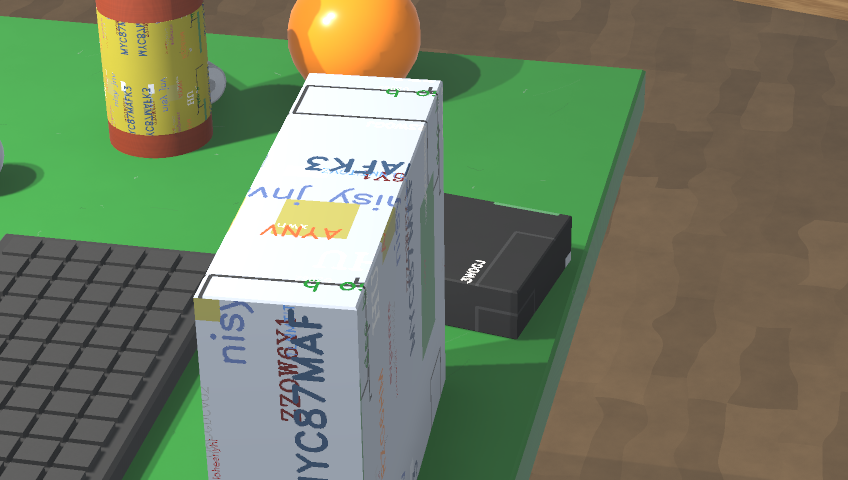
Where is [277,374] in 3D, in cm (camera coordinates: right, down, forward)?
(-5.4, 4.9, 72.0)

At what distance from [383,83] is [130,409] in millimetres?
191

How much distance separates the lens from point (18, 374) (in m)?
0.923

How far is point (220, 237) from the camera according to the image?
1.069 meters

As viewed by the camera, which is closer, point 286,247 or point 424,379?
point 286,247

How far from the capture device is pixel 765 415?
7.926ft

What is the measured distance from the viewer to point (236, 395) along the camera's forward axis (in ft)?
2.386

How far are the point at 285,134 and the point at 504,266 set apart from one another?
7.78 inches

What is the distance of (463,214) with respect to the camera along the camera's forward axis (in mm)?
1030

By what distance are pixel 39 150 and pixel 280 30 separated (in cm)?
232.3

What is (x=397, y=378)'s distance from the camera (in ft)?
2.626

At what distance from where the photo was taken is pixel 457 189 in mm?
1113

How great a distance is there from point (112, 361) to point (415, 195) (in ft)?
0.666

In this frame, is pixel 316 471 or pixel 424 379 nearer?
pixel 316 471

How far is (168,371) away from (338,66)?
30.5cm

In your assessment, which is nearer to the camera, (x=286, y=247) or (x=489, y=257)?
(x=286, y=247)

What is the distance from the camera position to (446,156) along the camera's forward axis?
1149 mm

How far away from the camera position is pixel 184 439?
905mm

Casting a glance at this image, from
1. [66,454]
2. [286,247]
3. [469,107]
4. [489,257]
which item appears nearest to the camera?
[286,247]

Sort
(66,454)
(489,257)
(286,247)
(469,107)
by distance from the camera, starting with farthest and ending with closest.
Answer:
(469,107), (489,257), (66,454), (286,247)

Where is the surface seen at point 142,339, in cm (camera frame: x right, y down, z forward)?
(-13.6, 4.8, 94.8)

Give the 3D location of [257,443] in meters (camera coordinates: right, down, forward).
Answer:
(-0.062, 0.076, 0.737)

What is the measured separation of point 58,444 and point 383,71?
390mm
